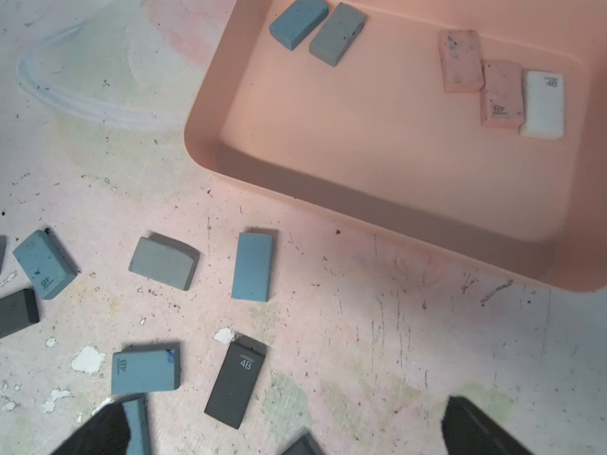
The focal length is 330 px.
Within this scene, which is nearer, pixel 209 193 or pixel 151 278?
pixel 151 278

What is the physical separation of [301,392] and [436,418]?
0.09 meters

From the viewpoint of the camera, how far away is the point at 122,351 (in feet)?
0.71

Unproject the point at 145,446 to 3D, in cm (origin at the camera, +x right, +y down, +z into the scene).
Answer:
(-10.5, 13.5, 21.0)

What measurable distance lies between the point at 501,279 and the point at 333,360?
4.91 inches

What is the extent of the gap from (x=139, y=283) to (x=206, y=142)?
111 millimetres

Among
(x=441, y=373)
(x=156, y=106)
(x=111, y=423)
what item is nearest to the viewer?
(x=111, y=423)

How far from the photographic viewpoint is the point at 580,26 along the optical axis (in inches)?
9.75

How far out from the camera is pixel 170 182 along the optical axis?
0.25 m

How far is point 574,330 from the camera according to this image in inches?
9.07

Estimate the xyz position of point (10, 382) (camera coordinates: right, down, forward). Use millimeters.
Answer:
(-214, 105, 222)

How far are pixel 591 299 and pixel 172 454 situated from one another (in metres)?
0.29

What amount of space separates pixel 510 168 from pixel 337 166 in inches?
4.87

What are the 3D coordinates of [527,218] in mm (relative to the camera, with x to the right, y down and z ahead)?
(155, -6, 245)

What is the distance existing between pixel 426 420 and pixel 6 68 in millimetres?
432

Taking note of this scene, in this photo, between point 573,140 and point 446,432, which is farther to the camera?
point 573,140

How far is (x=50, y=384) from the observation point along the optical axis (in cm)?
22.2

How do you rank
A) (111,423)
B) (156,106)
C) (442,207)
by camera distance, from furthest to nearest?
(156,106) → (442,207) → (111,423)

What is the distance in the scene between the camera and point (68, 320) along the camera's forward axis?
23.1 centimetres

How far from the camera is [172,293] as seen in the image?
0.771 ft

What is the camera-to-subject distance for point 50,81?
27.2cm

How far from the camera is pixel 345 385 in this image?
0.731 feet

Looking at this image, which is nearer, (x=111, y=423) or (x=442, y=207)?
(x=111, y=423)
